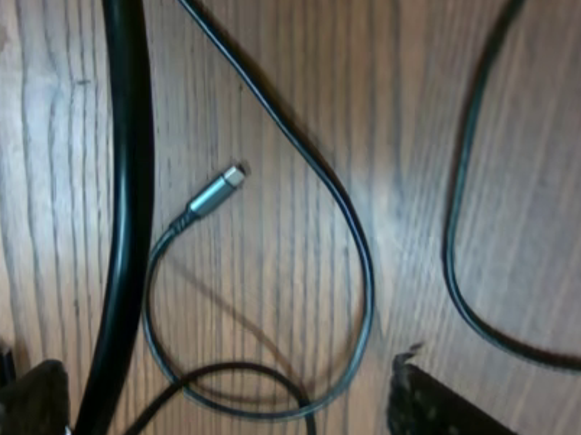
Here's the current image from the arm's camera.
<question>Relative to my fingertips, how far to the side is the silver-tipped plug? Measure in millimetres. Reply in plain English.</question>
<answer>It's 4 millimeters to the left.</answer>
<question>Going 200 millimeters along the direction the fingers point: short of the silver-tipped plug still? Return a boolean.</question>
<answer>false</answer>
